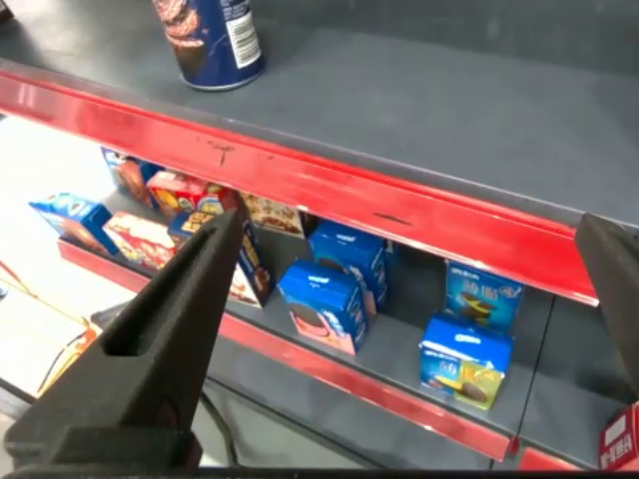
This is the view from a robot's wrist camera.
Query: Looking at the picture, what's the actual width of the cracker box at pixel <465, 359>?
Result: 9.3 cm
